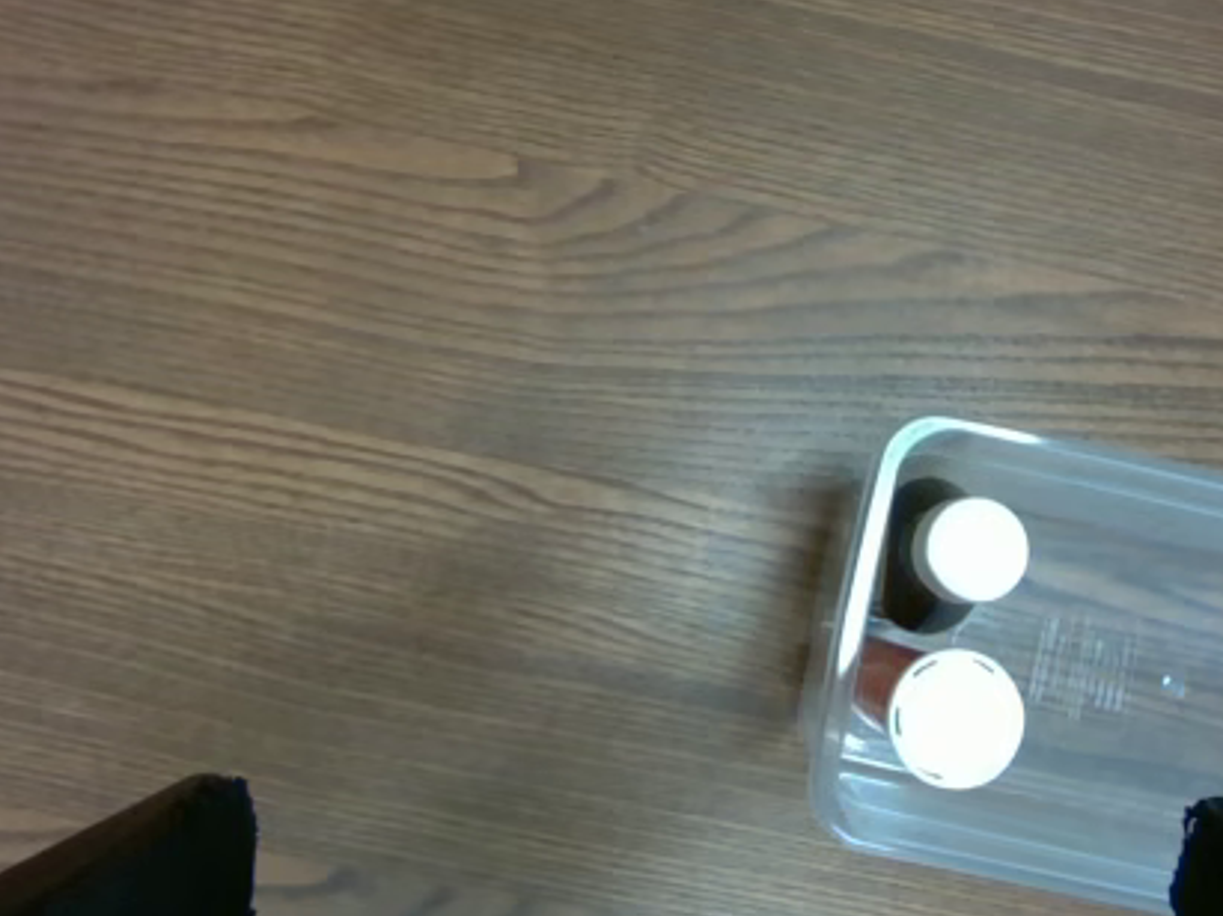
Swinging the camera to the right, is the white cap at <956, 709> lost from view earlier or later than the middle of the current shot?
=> Later.
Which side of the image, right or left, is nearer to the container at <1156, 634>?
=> Right.
